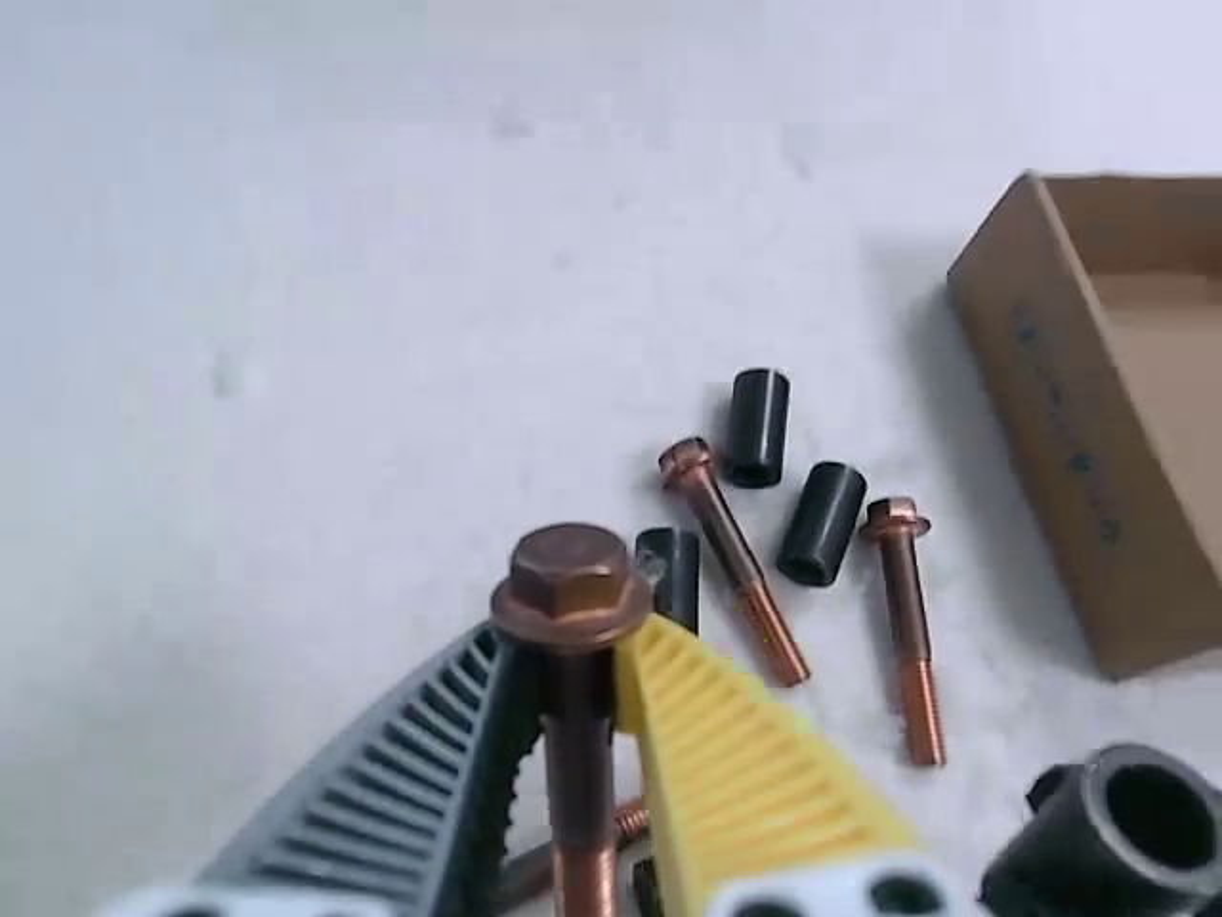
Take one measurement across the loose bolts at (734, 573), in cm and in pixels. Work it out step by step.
Physical size ≈ 7.2 cm
Edge pixels: (677, 444), (785, 687)
Size in pixels = √((785 − 677)² + (687 − 444)²) = 266 px
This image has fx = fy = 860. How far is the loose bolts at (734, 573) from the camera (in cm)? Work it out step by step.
Distance = focal length × physical size / size in pixels = 860 × 7.2 / 266 = 23.3 cm
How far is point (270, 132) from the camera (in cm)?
29.3
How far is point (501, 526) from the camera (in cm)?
24.3
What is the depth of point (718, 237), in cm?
29.0
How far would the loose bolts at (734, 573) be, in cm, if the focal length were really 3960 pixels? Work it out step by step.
Distance = focal length × physical size / size in pixels = 3960 × 7.2 / 266 = 107.2 cm
